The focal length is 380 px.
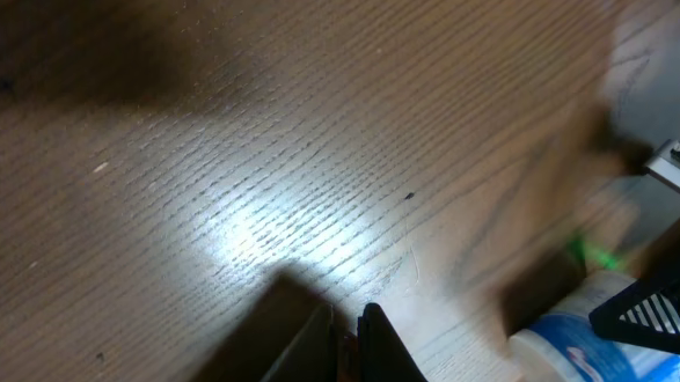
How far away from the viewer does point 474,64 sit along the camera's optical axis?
18.0 centimetres

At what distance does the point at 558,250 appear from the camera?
259 mm

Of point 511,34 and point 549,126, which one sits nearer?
point 511,34

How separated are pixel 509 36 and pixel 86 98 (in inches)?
7.20

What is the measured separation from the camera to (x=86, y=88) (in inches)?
4.96

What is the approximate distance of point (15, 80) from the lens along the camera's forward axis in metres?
0.119

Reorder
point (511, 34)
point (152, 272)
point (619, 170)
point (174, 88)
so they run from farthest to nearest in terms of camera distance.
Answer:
1. point (619, 170)
2. point (511, 34)
3. point (152, 272)
4. point (174, 88)

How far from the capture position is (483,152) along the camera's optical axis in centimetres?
20.1

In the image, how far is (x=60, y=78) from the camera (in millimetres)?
122

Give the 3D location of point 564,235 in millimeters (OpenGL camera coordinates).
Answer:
(155, -31, -255)

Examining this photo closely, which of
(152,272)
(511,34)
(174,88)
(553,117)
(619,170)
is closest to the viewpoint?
(174,88)

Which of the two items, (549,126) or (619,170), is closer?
(549,126)

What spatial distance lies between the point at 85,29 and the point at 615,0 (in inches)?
9.87

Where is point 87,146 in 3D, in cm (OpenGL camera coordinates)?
(-8.8, 1.6, -13.2)

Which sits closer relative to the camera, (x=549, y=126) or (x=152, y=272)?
(x=152, y=272)

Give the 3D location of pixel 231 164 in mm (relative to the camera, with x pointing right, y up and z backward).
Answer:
(-44, 11, -153)

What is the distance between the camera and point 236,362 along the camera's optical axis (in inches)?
7.40

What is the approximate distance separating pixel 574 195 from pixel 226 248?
219mm

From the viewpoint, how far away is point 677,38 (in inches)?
9.03

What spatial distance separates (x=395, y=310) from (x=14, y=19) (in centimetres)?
20.6

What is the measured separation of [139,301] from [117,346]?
2.4 cm

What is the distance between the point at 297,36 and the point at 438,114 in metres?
0.077

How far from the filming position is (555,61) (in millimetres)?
199
